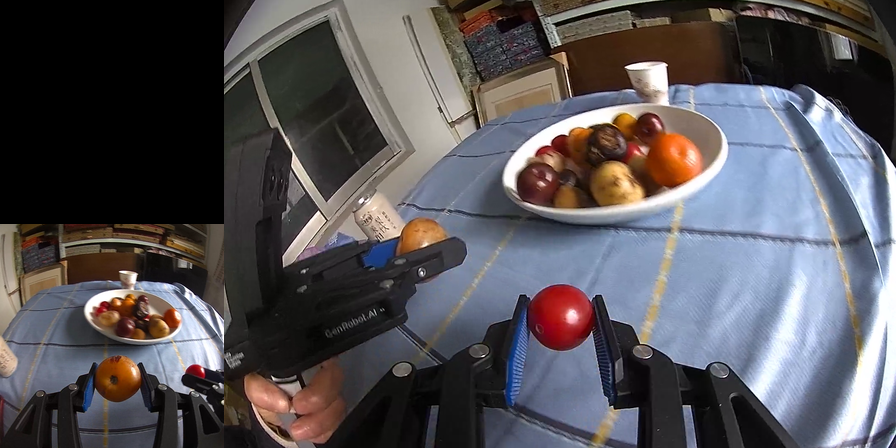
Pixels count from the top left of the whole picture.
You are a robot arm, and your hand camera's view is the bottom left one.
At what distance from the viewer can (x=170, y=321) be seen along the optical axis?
0.731 feet

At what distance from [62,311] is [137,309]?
23.9 cm

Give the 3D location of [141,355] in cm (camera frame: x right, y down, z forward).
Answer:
(5.9, 4.0, 21.6)

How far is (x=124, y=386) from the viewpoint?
0.287 feet

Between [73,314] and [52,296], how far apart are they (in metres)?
0.223

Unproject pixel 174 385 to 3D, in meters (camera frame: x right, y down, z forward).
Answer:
(0.112, 0.089, 0.164)

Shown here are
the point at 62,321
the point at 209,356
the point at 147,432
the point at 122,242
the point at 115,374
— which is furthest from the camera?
the point at 122,242

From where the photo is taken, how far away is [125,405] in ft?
0.486

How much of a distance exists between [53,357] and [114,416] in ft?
0.530

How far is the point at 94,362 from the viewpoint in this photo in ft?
0.678

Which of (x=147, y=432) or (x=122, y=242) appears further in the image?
(x=122, y=242)

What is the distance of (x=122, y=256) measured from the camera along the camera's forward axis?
100.9 centimetres

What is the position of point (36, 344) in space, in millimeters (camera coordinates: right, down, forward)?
(-191, 19, 236)

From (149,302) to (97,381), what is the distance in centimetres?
33.5

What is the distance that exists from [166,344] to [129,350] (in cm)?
9.2

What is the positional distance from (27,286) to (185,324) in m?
1.559

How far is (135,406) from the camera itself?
0.477 feet

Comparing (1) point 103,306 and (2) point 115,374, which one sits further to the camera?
(1) point 103,306

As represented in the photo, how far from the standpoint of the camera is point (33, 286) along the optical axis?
1.010 m

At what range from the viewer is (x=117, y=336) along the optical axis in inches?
8.00

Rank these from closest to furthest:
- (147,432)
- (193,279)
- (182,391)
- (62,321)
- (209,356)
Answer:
(147,432) → (182,391) → (209,356) → (62,321) → (193,279)

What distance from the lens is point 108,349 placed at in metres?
0.227

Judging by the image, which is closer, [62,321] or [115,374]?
[115,374]
